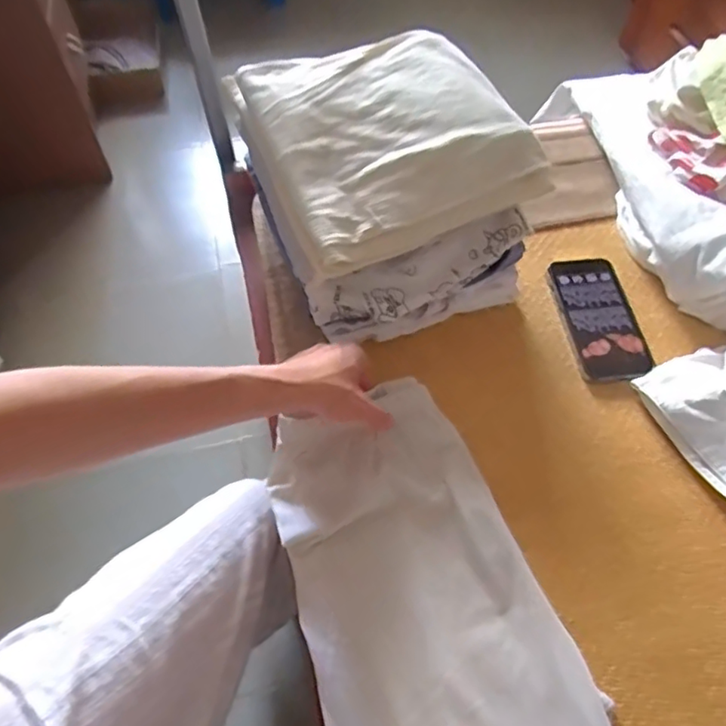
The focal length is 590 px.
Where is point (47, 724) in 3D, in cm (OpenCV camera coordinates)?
(-20.5, 23.5, 38.2)

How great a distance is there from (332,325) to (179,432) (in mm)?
218

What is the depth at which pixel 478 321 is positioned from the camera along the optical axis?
60.8 cm

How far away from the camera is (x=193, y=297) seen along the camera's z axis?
1260mm

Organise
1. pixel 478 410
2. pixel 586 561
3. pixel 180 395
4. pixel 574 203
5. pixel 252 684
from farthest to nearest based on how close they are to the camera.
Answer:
pixel 252 684 > pixel 574 203 > pixel 478 410 > pixel 586 561 > pixel 180 395

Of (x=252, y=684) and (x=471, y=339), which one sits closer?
(x=471, y=339)

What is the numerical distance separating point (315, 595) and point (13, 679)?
216 millimetres

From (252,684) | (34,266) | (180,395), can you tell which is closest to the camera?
(180,395)

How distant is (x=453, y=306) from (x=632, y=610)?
307mm

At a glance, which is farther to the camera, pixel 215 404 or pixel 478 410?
pixel 478 410

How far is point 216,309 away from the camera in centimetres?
126.2

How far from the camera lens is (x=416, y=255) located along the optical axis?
0.548m

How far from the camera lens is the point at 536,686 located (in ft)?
1.430

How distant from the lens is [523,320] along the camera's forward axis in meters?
0.615

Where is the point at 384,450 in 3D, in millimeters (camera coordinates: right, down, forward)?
(19, 76, 515)

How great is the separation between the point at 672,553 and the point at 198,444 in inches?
29.92

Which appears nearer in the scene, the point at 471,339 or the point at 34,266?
the point at 471,339

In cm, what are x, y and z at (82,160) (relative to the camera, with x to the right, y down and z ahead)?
(-77.2, -55.8, 161.8)

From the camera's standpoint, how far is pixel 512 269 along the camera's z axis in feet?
1.995

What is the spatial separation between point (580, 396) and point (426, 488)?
7.26 inches

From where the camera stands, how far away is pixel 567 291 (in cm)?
62.5

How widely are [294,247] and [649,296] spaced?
0.386 meters

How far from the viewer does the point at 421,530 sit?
1.611 ft
